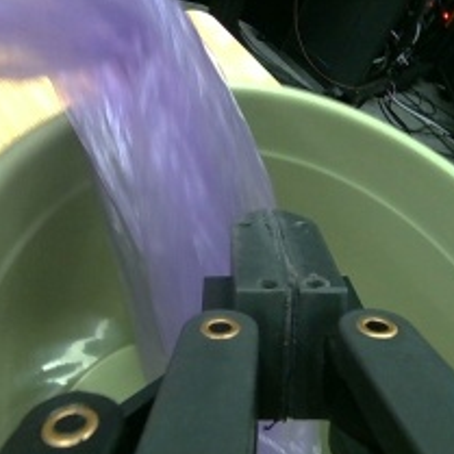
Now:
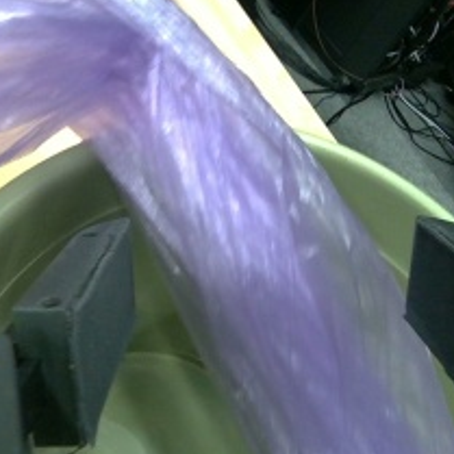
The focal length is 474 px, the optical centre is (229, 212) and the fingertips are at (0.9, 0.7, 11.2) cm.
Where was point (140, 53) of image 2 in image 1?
[141, 44]
